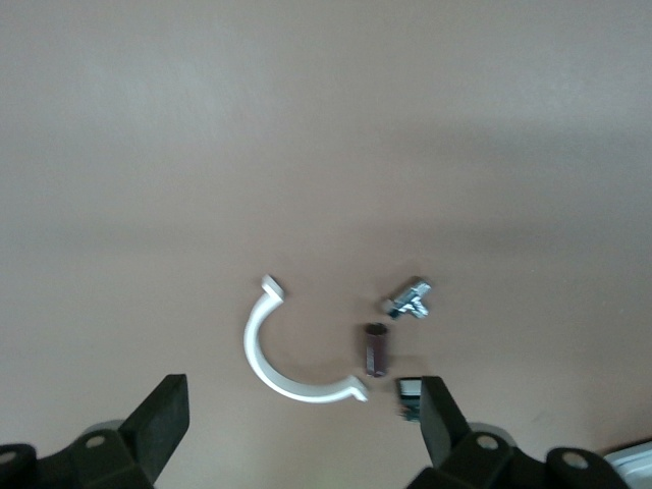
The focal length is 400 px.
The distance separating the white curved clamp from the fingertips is 37.0 cm.
